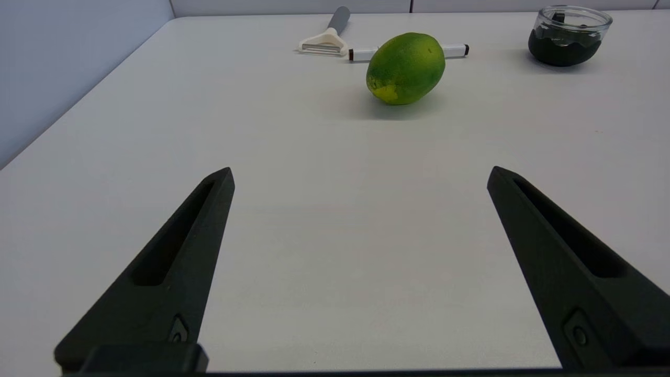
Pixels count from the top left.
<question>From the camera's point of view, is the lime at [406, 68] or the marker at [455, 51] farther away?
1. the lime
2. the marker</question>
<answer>2.</answer>
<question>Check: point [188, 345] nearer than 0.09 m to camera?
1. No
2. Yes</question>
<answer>2.</answer>
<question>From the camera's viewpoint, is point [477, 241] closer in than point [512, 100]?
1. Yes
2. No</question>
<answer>1.</answer>
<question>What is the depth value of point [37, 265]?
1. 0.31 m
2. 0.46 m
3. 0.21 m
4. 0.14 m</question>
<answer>3.</answer>
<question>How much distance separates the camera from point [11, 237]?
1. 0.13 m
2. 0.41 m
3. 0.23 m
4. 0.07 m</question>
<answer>3.</answer>
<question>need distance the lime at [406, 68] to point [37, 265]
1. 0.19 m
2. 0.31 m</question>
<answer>2.</answer>
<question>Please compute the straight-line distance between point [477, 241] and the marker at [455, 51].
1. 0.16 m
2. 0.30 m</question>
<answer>2.</answer>
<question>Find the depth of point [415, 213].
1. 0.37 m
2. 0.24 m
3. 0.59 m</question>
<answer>2.</answer>
